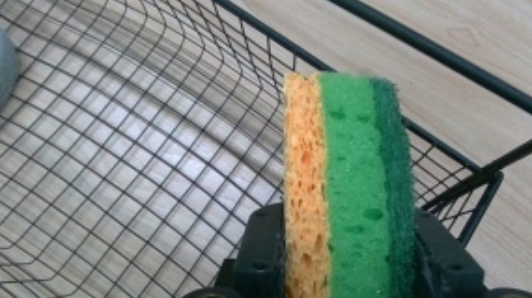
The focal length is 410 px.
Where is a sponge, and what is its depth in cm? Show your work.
Location: (350, 196)
Opposite edges: (287, 250), (414, 251)
Span in the image = √((414 - 287)² + (251 - 250)²) = 127 px
Physical span ≈ 2.4 cm
Depth = focal length × physical span / span in the image = 410 × 2.4 / 127 = 7.7 cm
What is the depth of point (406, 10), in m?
0.247
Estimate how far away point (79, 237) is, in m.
0.205
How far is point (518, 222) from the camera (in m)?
0.220
